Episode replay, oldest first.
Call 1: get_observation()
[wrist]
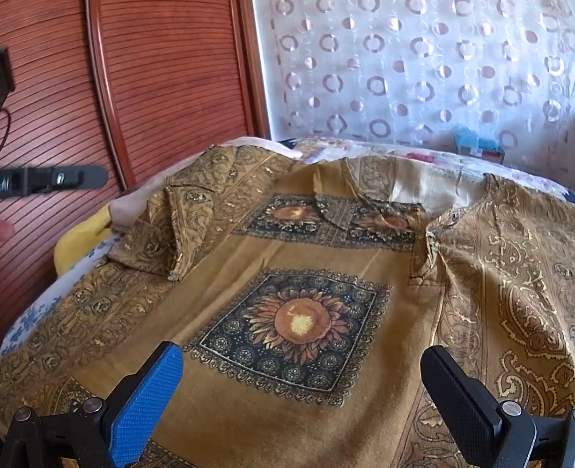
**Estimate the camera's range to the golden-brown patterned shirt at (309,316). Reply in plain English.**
The golden-brown patterned shirt at (309,316) sits 17.7 cm from the camera.

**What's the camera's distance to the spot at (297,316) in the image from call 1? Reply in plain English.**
The distance from the camera to the spot at (297,316) in the image from call 1 is 17.9 cm.

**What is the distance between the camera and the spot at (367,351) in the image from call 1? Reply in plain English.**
The distance between the camera and the spot at (367,351) in the image from call 1 comes out to 14.7 cm.

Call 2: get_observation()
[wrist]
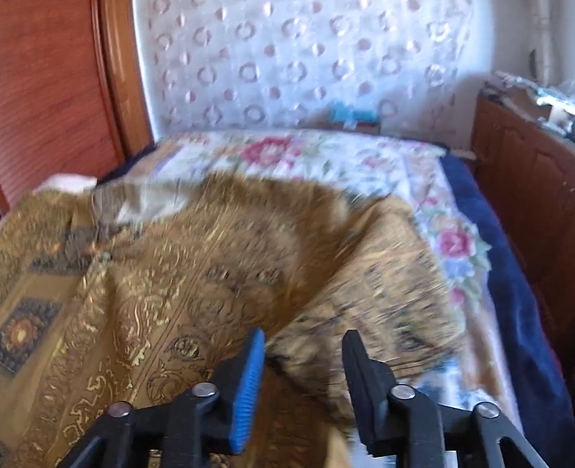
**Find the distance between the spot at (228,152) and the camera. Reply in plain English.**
Relative to the camera, the spot at (228,152) sits at a depth of 119.2 cm.

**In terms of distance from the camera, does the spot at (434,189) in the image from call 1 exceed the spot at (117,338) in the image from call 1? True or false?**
true

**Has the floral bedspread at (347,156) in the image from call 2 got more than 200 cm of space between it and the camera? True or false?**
false

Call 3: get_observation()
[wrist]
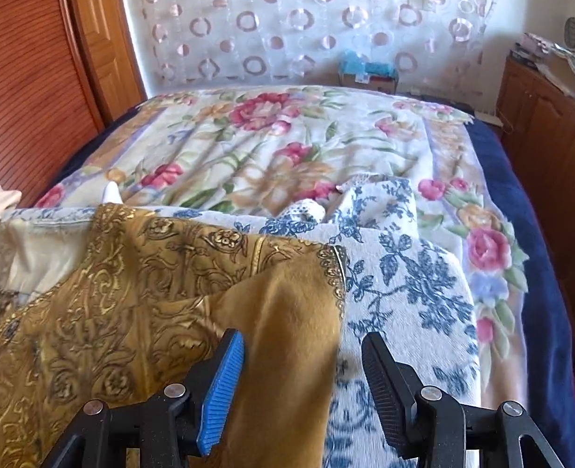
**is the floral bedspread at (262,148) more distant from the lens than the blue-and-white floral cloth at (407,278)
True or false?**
true

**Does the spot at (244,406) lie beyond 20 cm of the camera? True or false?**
false

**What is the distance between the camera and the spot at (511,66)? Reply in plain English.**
From the lens, the spot at (511,66) is about 109.1 cm away.

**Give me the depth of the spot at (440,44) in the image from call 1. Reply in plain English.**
The camera is separated from the spot at (440,44) in the image from call 1 by 137.4 cm.

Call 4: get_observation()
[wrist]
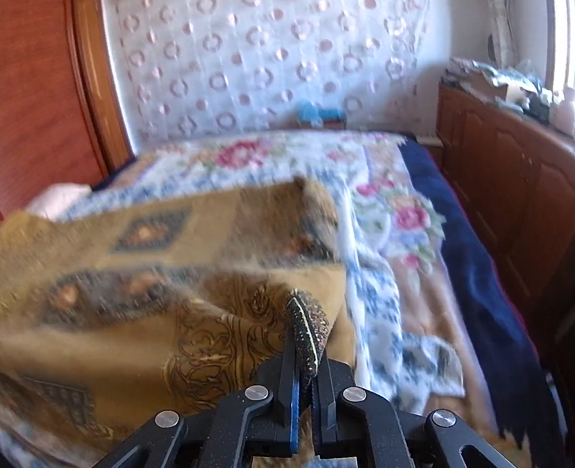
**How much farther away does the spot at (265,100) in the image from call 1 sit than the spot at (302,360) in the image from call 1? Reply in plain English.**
The depth gap between the spot at (302,360) in the image from call 1 and the farther spot at (265,100) in the image from call 1 is 203.1 cm.

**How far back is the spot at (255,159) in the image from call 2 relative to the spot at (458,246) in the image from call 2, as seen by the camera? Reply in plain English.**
The extra depth of the spot at (255,159) in the image from call 2 over the spot at (458,246) in the image from call 2 is 46.2 cm.

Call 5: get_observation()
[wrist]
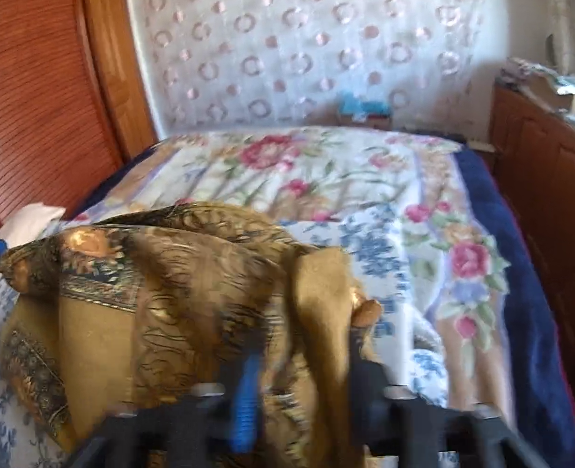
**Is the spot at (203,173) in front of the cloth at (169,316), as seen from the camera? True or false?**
false

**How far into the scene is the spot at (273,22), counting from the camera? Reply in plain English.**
The spot at (273,22) appears at a camera distance of 145.8 cm.

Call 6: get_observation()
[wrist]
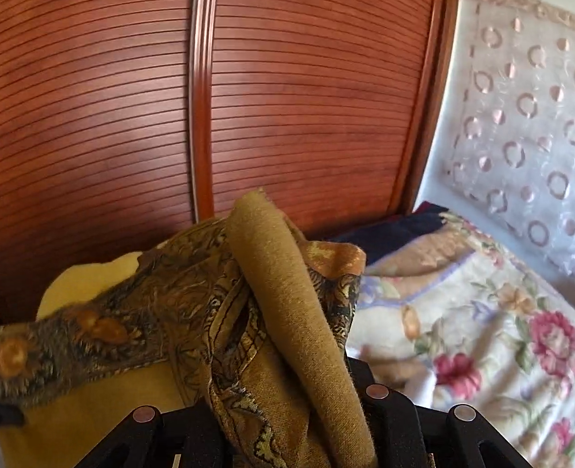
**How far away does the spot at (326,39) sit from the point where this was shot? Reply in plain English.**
The camera depth at the spot at (326,39) is 56.3 cm.

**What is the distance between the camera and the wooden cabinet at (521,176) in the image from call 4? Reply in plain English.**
The camera is separated from the wooden cabinet at (521,176) in the image from call 4 by 93.8 cm.

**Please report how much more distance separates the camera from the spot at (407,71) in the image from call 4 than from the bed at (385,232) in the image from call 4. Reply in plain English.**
Along the depth axis, the spot at (407,71) in the image from call 4 lies beyond the bed at (385,232) in the image from call 4 by 92.9 cm.

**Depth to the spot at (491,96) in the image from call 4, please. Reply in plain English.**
The spot at (491,96) in the image from call 4 lies at roughly 110.3 cm from the camera.

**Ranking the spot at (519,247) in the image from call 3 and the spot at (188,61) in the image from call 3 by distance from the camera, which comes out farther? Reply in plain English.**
When the spot at (519,247) in the image from call 3 and the spot at (188,61) in the image from call 3 are compared by camera distance, the farther is the spot at (188,61) in the image from call 3.

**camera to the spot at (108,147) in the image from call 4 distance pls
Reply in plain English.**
The spot at (108,147) in the image from call 4 is at a depth of 127.8 cm.

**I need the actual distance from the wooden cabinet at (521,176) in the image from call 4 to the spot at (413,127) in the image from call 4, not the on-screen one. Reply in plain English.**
The real-world distance between the wooden cabinet at (521,176) in the image from call 4 and the spot at (413,127) in the image from call 4 is approximately 109.8 cm.

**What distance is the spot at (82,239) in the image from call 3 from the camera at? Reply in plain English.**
The distance between the camera and the spot at (82,239) in the image from call 3 comes out to 17.5 cm.

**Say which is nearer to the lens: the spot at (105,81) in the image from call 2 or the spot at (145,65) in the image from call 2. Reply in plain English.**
Of the two, the spot at (105,81) in the image from call 2 and the spot at (145,65) in the image from call 2, the one nearest the camera is the spot at (105,81) in the image from call 2.

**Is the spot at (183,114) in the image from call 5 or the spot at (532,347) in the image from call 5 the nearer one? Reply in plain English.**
Of the spot at (183,114) in the image from call 5 and the spot at (532,347) in the image from call 5, the camera is closer to the spot at (532,347) in the image from call 5.

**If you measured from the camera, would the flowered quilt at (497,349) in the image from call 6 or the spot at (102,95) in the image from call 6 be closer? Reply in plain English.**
Out of the flowered quilt at (497,349) in the image from call 6 and the spot at (102,95) in the image from call 6, closest to the camera is the spot at (102,95) in the image from call 6.

